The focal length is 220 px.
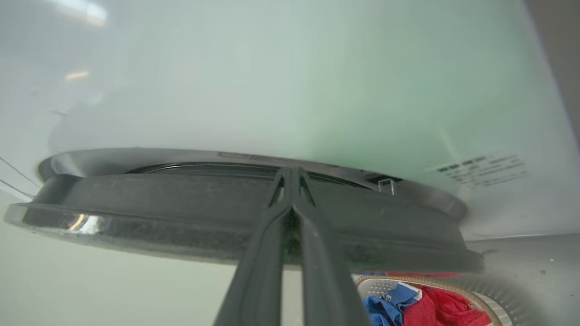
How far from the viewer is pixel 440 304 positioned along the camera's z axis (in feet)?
1.57

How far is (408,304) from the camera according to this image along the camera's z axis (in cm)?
49.2

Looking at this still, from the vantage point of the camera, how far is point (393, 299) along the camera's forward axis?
512 millimetres

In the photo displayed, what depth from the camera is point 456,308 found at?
45.6 centimetres
